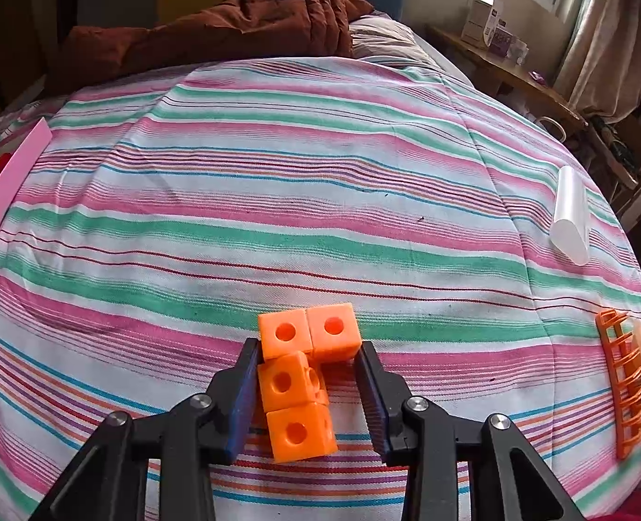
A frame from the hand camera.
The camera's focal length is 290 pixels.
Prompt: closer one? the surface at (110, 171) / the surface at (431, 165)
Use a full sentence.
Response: Of the surface at (110, 171) and the surface at (431, 165), the camera is closer to the surface at (110, 171).

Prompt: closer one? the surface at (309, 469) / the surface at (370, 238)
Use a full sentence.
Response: Of the surface at (309, 469) and the surface at (370, 238), the camera is closer to the surface at (309, 469).

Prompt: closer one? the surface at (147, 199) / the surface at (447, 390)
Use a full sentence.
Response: Of the surface at (147, 199) and the surface at (447, 390), the camera is closer to the surface at (447, 390).

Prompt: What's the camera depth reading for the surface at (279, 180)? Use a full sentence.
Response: The range from the camera to the surface at (279, 180) is 18cm.

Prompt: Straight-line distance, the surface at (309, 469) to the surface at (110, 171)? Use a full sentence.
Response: The estimated distance from the surface at (110, 171) to the surface at (309, 469) is 23cm.

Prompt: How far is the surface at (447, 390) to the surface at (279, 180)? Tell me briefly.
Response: Straight-line distance, the surface at (447, 390) to the surface at (279, 180): 16cm.

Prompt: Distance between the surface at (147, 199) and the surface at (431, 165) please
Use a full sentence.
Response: The real-world distance between the surface at (147, 199) and the surface at (431, 165) is approximately 22cm.

